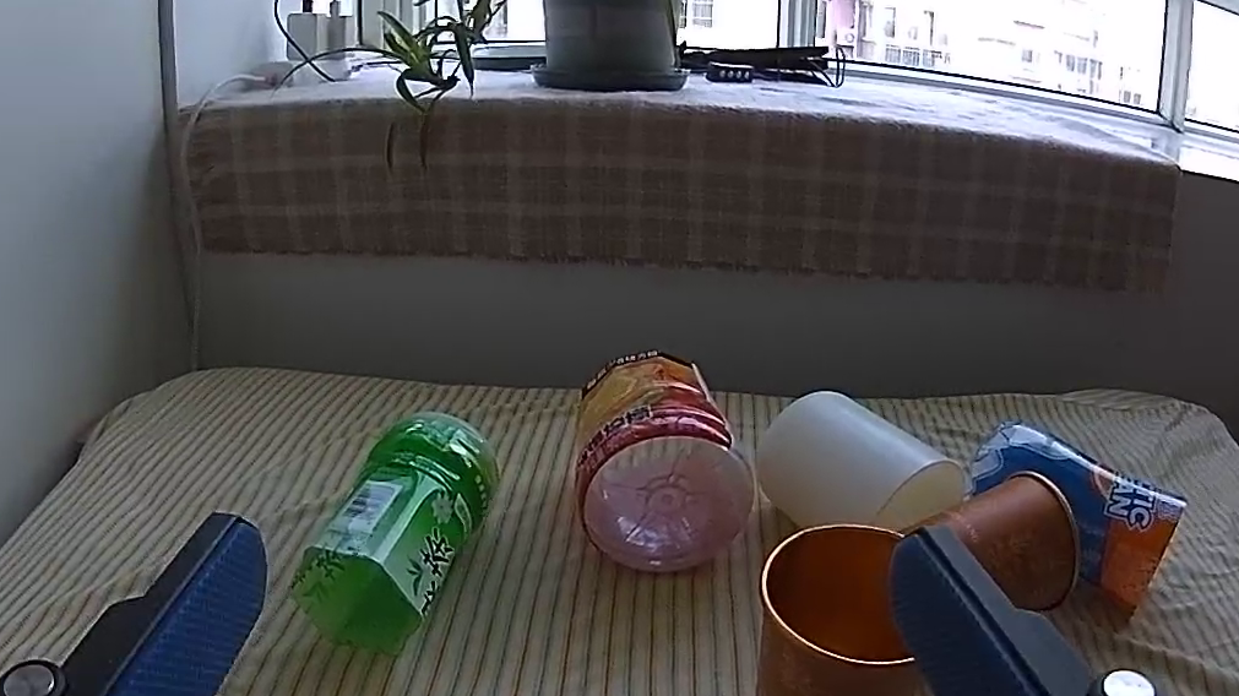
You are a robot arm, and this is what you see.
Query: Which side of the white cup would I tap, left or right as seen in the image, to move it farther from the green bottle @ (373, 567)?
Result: left
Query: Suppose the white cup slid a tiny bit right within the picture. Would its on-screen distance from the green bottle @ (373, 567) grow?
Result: yes
